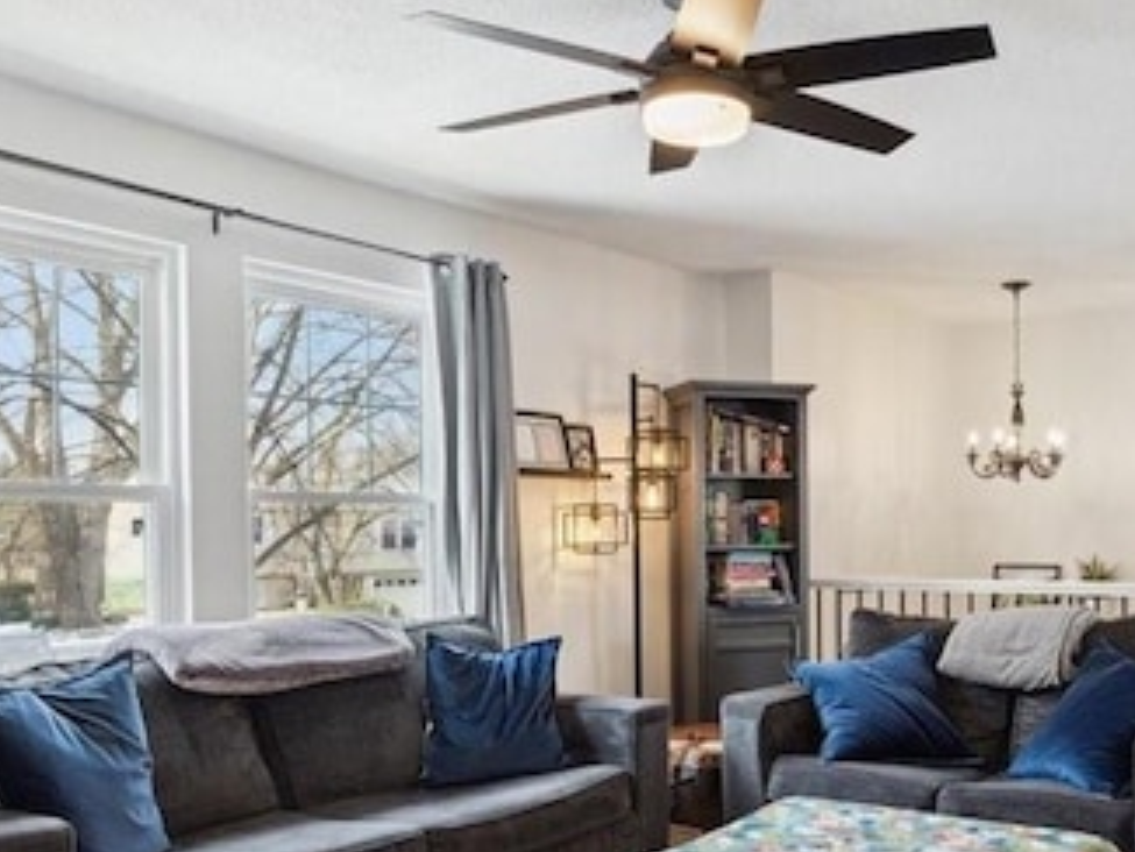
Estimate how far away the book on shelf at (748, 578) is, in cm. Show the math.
Opposite edges: (710, 578), (793, 578)
Physical size ≈ 38.6 cm
Size in pixels = 793 - 710 = 83 px
Focal length ≈ 1210 px
Distance = focal length × physical size / size in pixels = 1210 × 38.6 / 83 = 562.7 cm
